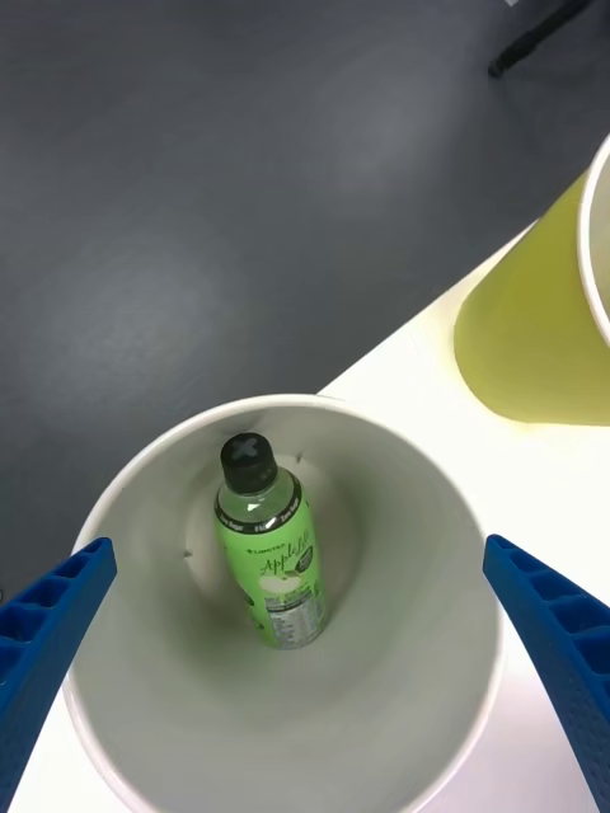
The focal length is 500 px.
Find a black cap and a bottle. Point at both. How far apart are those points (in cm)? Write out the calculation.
Black cap: pixel (247, 461), depth: about 28.3 cm
Bottle: pixel (266, 526), depth: about 29.8 cm
Gap in the image plane: about 4.1 cm
Depth gap = 29.8 - 28.3 = 1.5 cm
Total distance = sqrt(gap in the image plane^2 + depth gap^2) = sqrt(4.1^2 + 1.5^2) = 4.4 cm
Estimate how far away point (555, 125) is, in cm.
132.6
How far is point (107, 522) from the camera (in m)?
0.230
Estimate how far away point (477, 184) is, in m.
1.294
